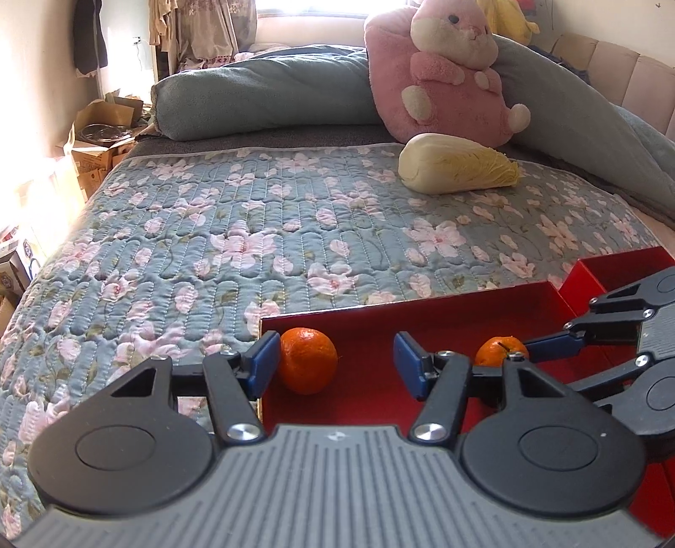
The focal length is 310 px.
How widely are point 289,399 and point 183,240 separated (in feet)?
0.680

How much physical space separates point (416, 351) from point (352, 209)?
26.6cm

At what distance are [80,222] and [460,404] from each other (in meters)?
0.452

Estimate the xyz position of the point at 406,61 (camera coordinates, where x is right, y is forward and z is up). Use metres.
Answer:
(0.124, 0.475, 0.368)

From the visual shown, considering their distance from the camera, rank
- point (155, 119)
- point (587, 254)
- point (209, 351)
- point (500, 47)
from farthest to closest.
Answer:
point (500, 47)
point (155, 119)
point (587, 254)
point (209, 351)

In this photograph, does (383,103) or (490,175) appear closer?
(490,175)

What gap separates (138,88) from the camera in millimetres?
1582

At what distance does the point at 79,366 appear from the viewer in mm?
172

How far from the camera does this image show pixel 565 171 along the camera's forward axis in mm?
576

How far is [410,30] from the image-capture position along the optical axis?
473 mm

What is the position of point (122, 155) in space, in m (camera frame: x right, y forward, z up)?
(-1.123, 1.291, 0.574)

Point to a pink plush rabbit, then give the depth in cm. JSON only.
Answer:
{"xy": [447, 72], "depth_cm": 45.2}

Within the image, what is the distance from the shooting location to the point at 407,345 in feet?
0.415

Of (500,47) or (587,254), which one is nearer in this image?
(587,254)

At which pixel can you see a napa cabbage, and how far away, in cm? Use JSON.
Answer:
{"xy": [458, 169], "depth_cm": 38.3}

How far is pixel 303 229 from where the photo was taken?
0.328 metres

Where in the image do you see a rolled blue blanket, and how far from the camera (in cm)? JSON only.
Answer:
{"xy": [262, 97], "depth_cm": 52.8}

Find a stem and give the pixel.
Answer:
(501,350)

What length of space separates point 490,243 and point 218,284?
288mm

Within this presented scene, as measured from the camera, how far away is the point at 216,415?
2.52 inches

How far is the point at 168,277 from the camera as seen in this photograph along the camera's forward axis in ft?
0.844

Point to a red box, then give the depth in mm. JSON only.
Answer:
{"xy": [380, 314], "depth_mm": 210}
